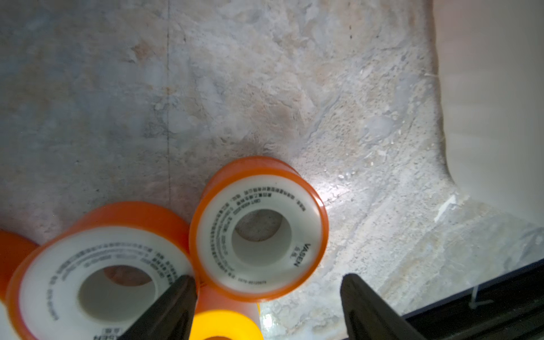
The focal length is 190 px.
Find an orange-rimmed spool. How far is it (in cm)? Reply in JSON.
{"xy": [254, 272], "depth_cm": 9.9}
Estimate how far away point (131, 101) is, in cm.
10.1
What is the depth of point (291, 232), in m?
0.099
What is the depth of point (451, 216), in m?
0.145
